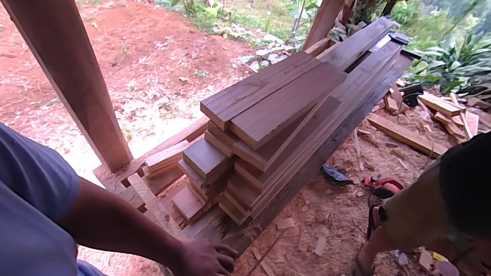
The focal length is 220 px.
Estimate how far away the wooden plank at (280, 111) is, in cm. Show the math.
Edge pixels: (239, 138), (332, 65)
True size ≈ 29.2 cm
Size in the image = √((332 − 239)² + (138 − 65)²) = 118 px
Distance = focal length × true size ÷ size in the image = 220 × 29.2 ÷ 118 = 54.4 cm
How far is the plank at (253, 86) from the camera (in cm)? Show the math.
Edge pixels: (209, 118), (304, 52)
True size ≈ 30.0 cm
Size in the image = √((304 − 209)² + (118 − 52)²) = 116 px
Distance = focal length × true size ÷ size in the image = 220 × 30.0 ÷ 116 = 56.9 cm
